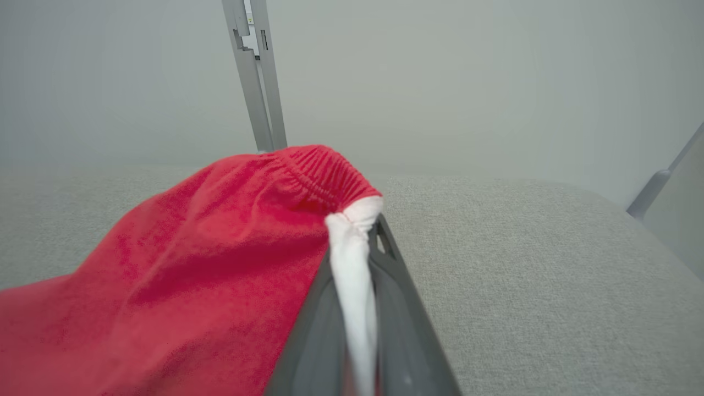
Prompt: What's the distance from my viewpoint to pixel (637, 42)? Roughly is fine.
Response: Maybe 0.48 m.

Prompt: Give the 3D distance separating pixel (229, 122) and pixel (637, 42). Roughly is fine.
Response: They're about 0.84 m apart.

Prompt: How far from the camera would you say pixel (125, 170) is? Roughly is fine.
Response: 0.37 m from the camera.

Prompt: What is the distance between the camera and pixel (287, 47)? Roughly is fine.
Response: I'd estimate 0.53 m.

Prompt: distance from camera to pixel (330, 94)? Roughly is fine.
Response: 0.58 m or so.

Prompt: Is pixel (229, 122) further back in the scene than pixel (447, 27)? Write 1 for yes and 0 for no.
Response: 1

